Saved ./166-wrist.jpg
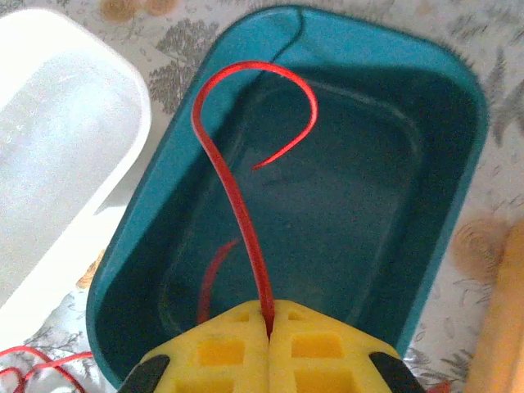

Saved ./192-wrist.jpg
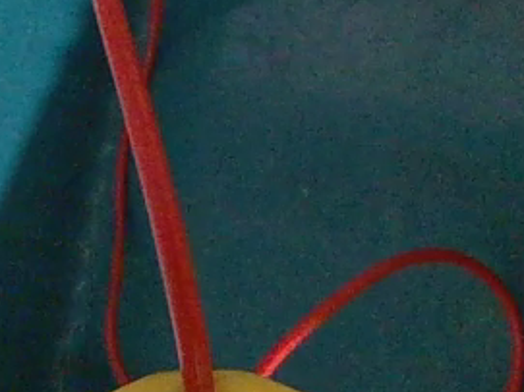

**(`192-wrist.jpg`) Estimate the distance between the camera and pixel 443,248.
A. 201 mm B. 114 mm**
A

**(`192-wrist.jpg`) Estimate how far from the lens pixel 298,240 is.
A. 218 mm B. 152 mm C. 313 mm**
A

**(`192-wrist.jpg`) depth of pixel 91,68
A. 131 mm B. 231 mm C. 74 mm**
B

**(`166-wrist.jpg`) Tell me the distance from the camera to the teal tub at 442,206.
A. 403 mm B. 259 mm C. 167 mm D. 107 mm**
C

